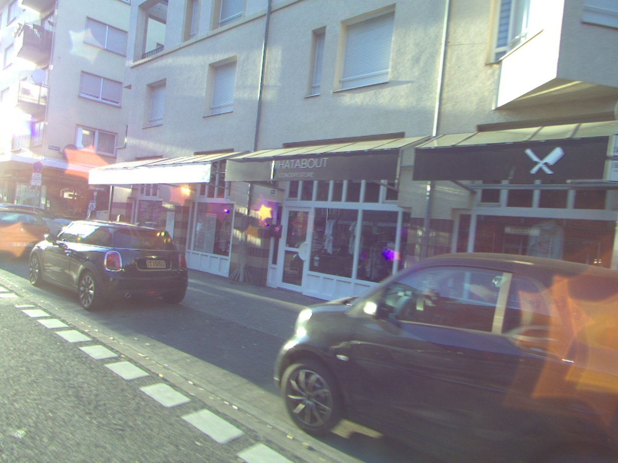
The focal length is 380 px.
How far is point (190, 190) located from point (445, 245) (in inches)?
335

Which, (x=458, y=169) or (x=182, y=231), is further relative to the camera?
(x=182, y=231)

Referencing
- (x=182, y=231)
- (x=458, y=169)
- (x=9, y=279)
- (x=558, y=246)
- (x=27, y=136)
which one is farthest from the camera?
(x=27, y=136)

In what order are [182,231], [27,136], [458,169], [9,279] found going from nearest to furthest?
[458,169]
[9,279]
[182,231]
[27,136]

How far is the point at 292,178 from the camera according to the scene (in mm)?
8051

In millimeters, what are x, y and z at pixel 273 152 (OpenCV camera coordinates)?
(-959, -2043, 10299)

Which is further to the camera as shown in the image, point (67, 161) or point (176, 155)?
point (67, 161)

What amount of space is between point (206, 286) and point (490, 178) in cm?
746

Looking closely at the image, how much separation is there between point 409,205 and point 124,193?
40.4 feet

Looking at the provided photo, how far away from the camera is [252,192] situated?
34.6ft

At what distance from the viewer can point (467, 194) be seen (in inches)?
277

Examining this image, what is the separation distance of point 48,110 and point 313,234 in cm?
2052

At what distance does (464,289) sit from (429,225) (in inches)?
195

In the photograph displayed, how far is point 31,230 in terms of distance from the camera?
10919mm

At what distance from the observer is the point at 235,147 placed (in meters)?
11.3

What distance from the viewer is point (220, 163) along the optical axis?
9.99 m

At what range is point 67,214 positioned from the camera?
2465cm

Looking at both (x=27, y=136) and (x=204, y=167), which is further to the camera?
(x=27, y=136)

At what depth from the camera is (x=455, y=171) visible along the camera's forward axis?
594 centimetres

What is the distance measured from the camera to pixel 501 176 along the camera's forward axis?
18.1ft

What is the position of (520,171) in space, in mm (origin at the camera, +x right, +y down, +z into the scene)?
(2992, -811, 5408)

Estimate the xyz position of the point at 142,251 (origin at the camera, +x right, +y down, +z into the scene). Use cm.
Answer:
(-329, 38, 752)

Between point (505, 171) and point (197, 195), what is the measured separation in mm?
9748
